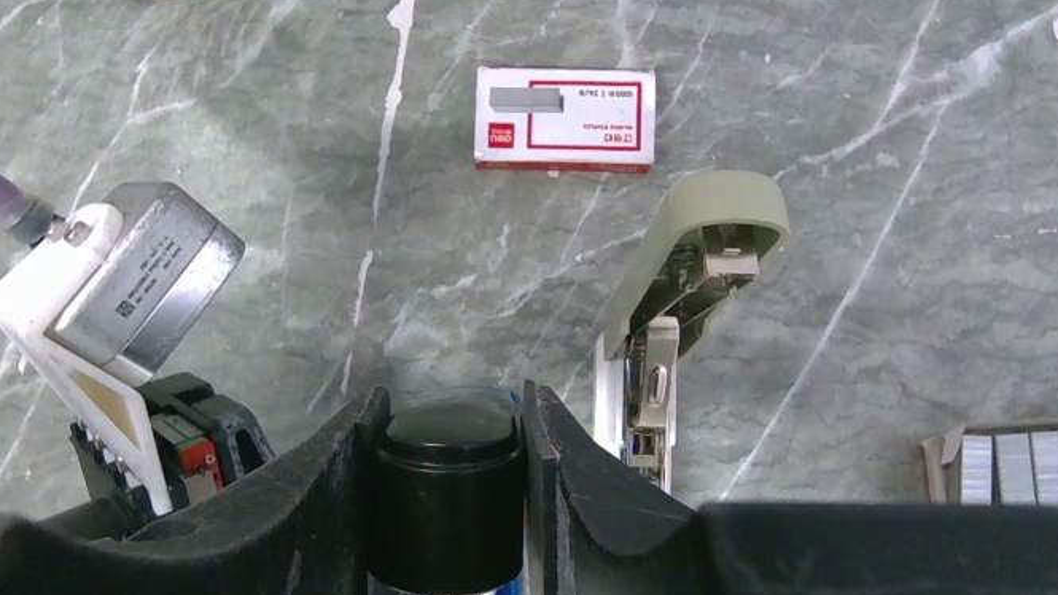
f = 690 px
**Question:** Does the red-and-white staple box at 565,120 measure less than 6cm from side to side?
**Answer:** Yes.

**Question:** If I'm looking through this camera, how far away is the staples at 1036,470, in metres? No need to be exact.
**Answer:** It's 0.26m away.

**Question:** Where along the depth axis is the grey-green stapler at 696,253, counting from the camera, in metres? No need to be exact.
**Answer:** 0.17m.

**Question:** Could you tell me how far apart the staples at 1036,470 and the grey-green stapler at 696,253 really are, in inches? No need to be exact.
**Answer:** My estimate is 8in.

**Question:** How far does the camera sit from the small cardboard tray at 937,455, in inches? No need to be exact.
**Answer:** Depth: 10in.

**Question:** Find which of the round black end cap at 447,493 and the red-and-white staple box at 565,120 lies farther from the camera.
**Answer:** The red-and-white staple box is further.

